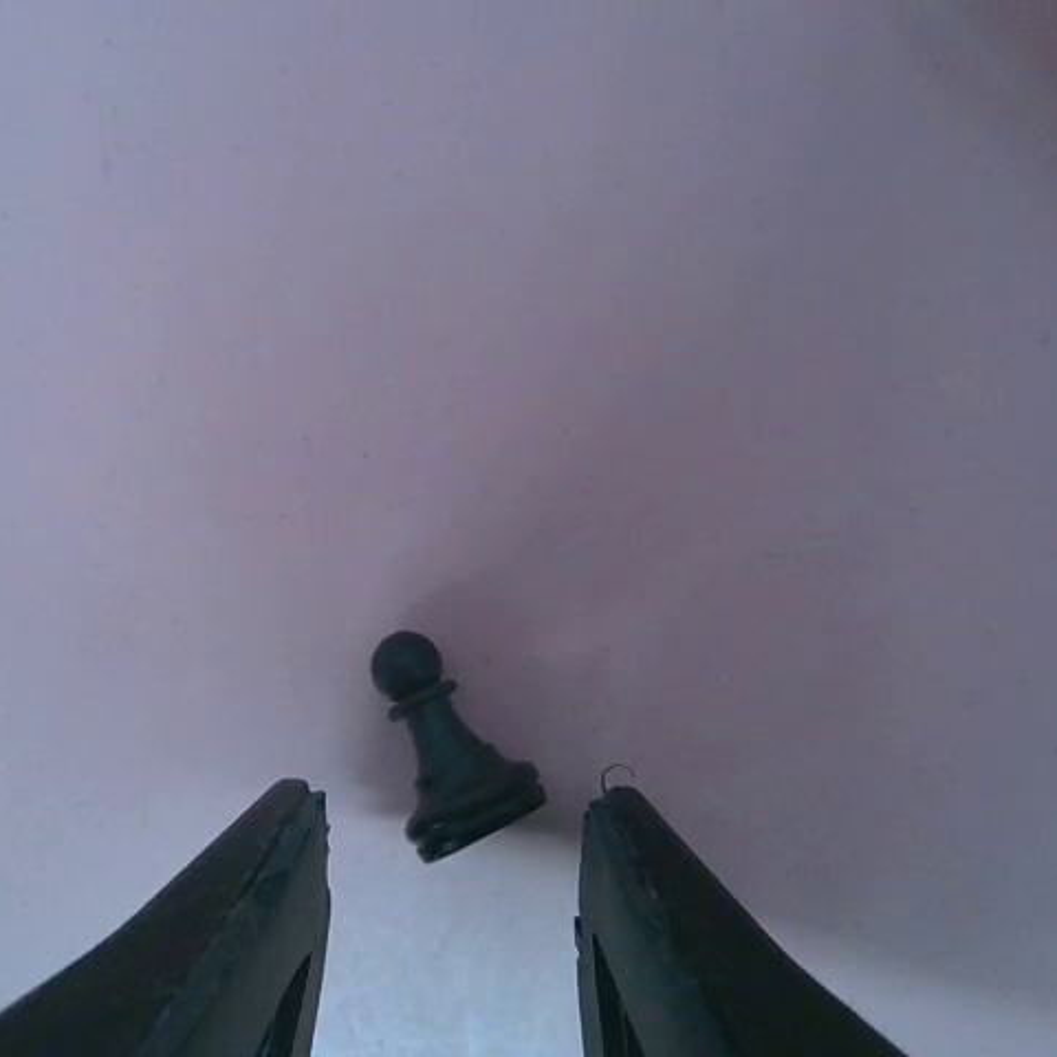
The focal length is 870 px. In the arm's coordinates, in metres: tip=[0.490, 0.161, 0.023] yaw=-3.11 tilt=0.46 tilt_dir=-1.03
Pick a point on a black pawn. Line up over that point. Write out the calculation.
Black pawn: at (474, 791)
Where the gripper would land: (462, 832)
Gap right in the picture ≈ 0.001 m
Gap up in the picture ≈ 0.004 m
Picture right, in the arm's axes = (cos(yaw), sin(yaw)) = (cos(-3.11), sin(-3.11)) = (-1.000, -0.032)
Picture up, in the arm's axes = (-sin(yaw), cos(yaw)) = (0.032, -1.000)
Move = gap right × picture right + gap up × picture up = 0.001 × (-1.000, -0.032) + 0.004 × (0.032, -1.000) = (-0.001, -0.004) m
Goal = tip + move = (0.490, 0.161) + (-0.001, -0.004) = (0.489, 0.157) m
Length of the move = √((-0.001)² + (-0.004)²) = 0.004 m
Lined up before the move (within 0.02 m)? 0.004 < 0.02, so yes
